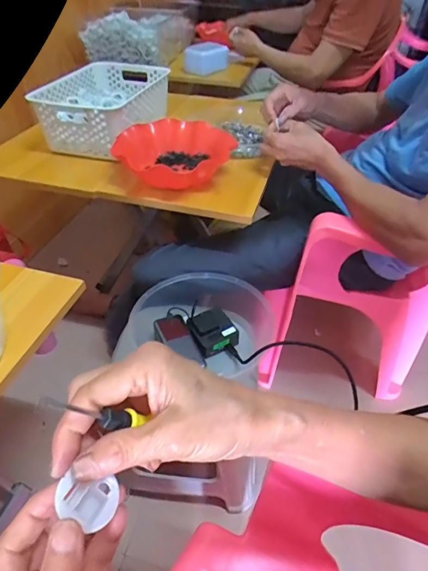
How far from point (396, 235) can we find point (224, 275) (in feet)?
0.97

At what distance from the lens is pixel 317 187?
81.2cm

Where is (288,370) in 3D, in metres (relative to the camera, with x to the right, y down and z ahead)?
(0.194, 0.221, 1.011)

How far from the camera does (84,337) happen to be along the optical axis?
1.12 metres

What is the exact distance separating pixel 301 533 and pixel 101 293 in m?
0.87

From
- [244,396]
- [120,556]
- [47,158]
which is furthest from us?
[47,158]

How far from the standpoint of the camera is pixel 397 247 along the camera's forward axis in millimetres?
613

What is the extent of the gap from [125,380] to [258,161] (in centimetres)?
68.3

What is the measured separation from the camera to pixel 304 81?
4.095ft

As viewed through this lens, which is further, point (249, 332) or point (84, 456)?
point (249, 332)

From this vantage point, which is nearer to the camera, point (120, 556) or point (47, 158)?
point (120, 556)

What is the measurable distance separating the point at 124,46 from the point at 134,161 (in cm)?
74.7

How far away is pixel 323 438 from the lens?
9.93 inches

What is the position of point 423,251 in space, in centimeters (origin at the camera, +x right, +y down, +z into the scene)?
(31.4, -5.1, 58.3)

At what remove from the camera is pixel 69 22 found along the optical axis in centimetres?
132.1

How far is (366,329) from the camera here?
1037mm

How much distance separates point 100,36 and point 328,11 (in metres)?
0.75

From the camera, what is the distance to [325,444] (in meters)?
0.25

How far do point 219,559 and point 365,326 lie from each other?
725 millimetres

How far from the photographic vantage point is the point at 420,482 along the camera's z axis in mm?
288

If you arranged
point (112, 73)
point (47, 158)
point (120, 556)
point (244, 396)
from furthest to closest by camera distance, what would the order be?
point (112, 73), point (47, 158), point (120, 556), point (244, 396)

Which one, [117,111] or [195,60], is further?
[195,60]

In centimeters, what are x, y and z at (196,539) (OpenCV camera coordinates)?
(-2.1, 31.4, 48.4)
